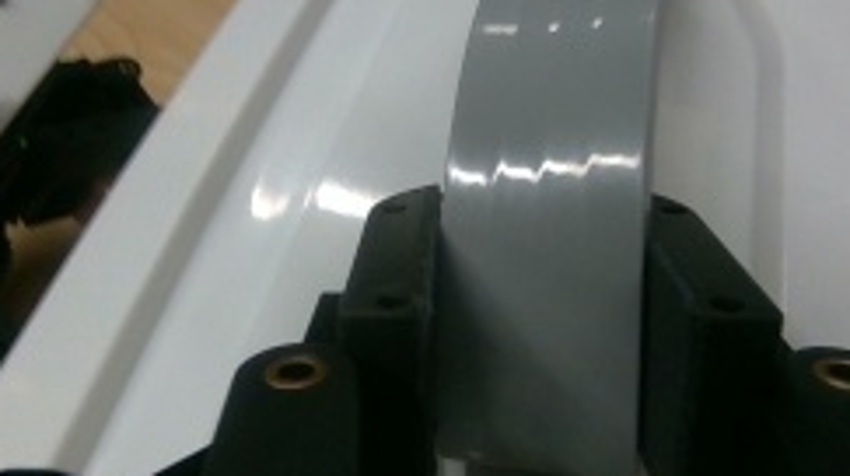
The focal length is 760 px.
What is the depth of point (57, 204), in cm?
22.7
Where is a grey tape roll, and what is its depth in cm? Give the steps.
Pixel: (540, 264)
Opposite edges: (449, 171), (644, 194)
Size in pixels = sqrt((644 - 449)**2 + (194 - 171)**2) = 196 px
Actual size ~ 2.4 cm
Depth = focal length * actual size / size in pixels = 760 * 2.4 / 196 = 9.3 cm
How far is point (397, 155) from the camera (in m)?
0.168
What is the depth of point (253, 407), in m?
0.066
